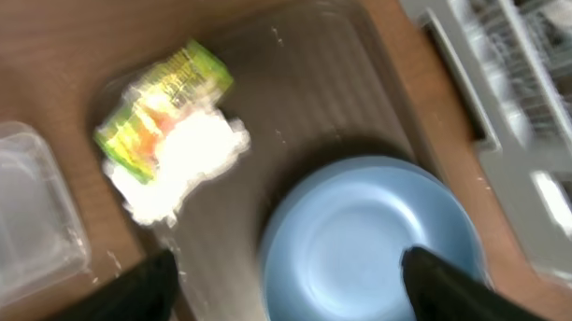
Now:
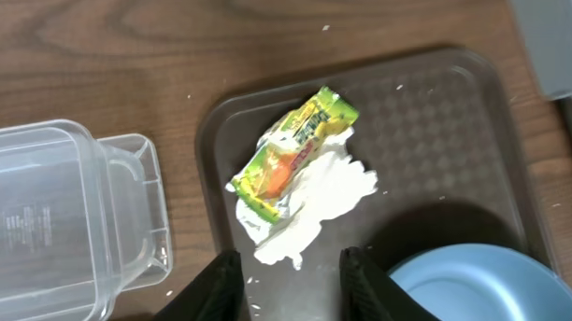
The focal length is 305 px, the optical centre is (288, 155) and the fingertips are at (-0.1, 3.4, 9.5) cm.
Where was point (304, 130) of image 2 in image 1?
[181, 92]
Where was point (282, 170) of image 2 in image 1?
[161, 133]
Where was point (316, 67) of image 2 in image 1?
[197, 34]
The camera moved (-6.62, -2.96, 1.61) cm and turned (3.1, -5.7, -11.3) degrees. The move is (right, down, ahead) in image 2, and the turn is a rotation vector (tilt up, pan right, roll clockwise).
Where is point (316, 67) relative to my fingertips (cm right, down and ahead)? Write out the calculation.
Same point in image 1: (197, 34)
Lens distortion: small
With the camera's turn undone = (197, 34) rotated by (-3.1, 5.7, 11.3) degrees = (253, 43)
Shift in x = 253 - 316 = -63 px
Pixels from centre = 253 - 288 = -35 px
Depth = (focal length * move right - pixels from centre * move ahead) / shift = (305 * (-6.62) - (-35) * 1.61) / (-63) = (-2019.1 - (-56.35)) / (-63) = -1962.75 / (-63) = 31.2 cm
Right of the camera = (x - centre x) * depth / focal length = (316 - 288) * 31.2 / 305 = 2.9 cm
Down from the camera = (y - centre y) * depth / focal length = (67 - 155) * 31.2 / 305 = -9.0 cm
Offset = (right, down, depth) - fingertips = (2.9, -9.0, 31.2) - (-0.1, 3.4, 9.5) = (3.0, -12.4, 21.7) cm
Is that point where the fingertips would close? no
